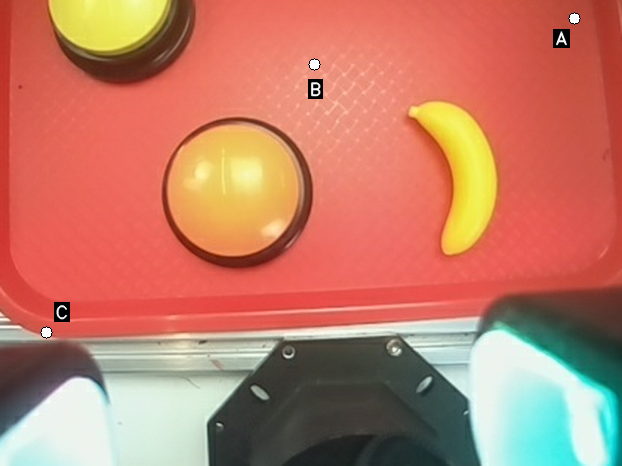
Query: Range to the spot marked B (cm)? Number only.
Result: 30.9
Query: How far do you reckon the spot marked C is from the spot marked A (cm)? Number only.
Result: 40.2
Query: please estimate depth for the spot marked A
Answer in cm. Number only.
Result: 31.6
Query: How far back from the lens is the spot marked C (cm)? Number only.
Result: 29.9
